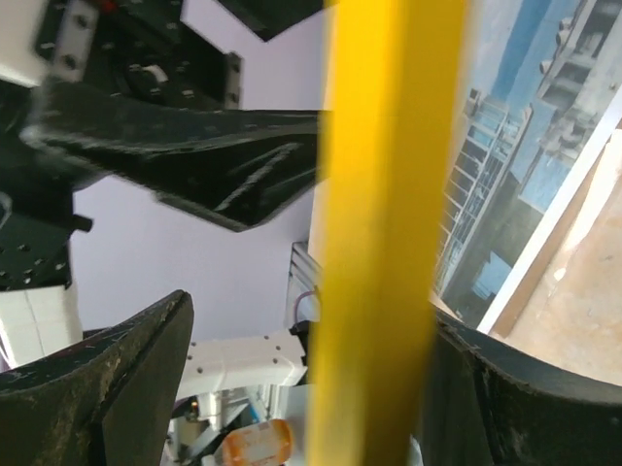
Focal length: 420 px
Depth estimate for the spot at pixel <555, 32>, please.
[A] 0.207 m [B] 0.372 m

B

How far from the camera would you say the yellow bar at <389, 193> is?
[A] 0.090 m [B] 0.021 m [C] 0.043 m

A

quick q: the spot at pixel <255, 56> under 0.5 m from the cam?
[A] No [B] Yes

A

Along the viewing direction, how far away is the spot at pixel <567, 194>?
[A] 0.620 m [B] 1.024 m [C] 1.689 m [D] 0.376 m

D

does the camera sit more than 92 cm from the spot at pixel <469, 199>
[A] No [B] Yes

A

